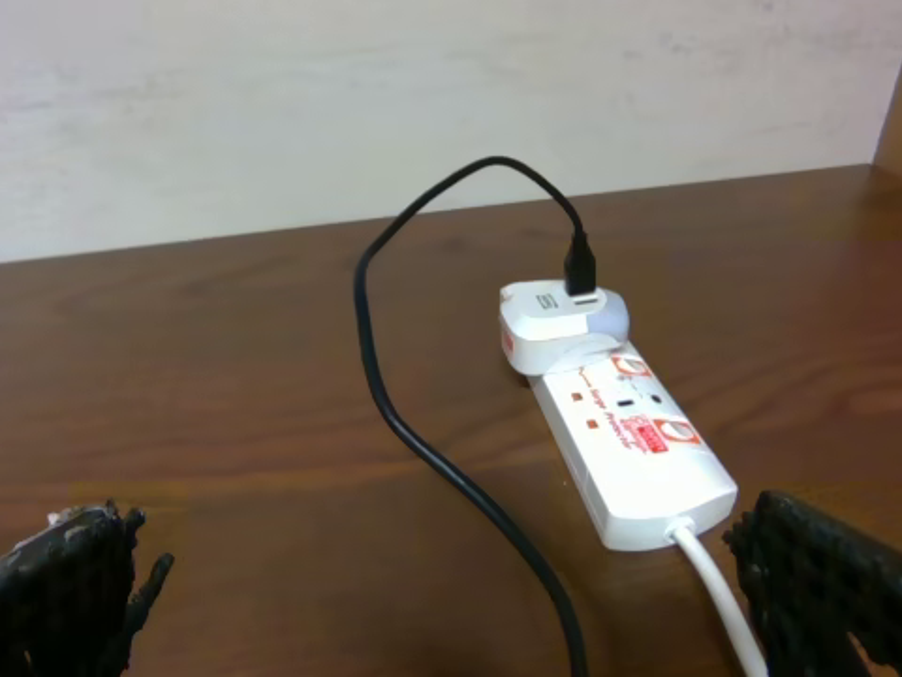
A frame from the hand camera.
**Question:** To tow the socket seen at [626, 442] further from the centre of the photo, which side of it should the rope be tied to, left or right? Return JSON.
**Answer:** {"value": "right"}

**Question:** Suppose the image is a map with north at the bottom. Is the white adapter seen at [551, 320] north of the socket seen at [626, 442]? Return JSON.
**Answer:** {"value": "no"}

